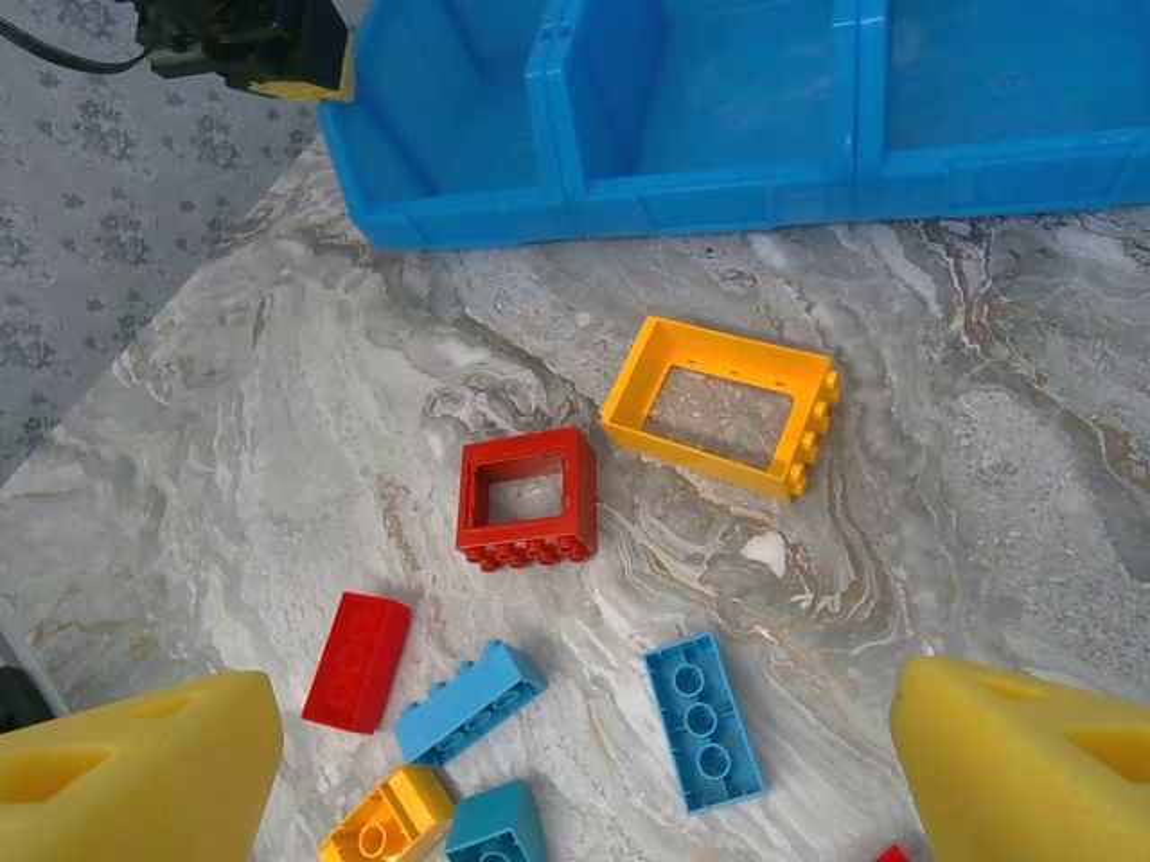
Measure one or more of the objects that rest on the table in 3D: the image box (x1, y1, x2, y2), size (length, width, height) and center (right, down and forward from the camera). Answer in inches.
- blue toy brick: [645, 634, 765, 814], [2.5, 1.2, 0.9], [2.1, 4.8, 11.4] in
- blue toy brick: [395, 641, 548, 767], [2.7, 0.9, 1.2], [-1.7, 4.9, 12.6] in
- red toy brick: [456, 427, 597, 571], [2.7, 2.5, 1.3], [-0.9, 1.5, 14.1] in
- yellow toy brick: [602, 318, 841, 499], [4.0, 3.0, 1.3], [2.9, -0.4, 13.7] in

